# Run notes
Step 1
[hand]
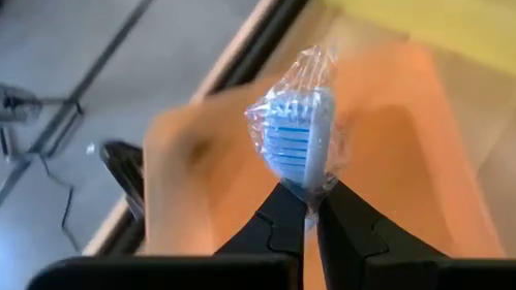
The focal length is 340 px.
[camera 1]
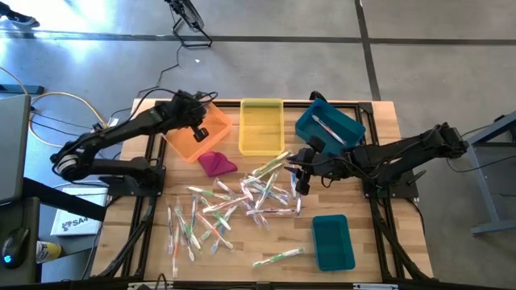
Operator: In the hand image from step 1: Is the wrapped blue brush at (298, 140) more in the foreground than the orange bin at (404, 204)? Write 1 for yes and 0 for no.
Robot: 1
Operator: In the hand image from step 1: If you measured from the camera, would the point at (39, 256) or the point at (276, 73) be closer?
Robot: point at (276, 73)
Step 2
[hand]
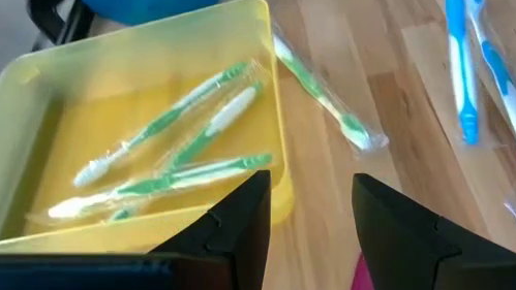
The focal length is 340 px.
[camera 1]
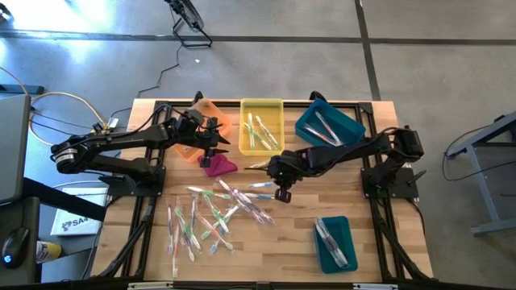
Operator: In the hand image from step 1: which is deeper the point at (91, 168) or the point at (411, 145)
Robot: point at (91, 168)
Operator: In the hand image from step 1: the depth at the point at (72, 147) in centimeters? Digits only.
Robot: 160.6
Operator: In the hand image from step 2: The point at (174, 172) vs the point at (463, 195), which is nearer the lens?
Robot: point at (463, 195)
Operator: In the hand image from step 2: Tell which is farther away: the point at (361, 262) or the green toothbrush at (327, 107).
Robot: green toothbrush at (327, 107)
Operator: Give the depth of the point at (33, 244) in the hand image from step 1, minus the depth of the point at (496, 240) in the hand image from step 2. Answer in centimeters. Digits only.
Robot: 132.1
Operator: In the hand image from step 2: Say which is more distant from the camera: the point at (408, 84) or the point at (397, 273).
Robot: point at (408, 84)
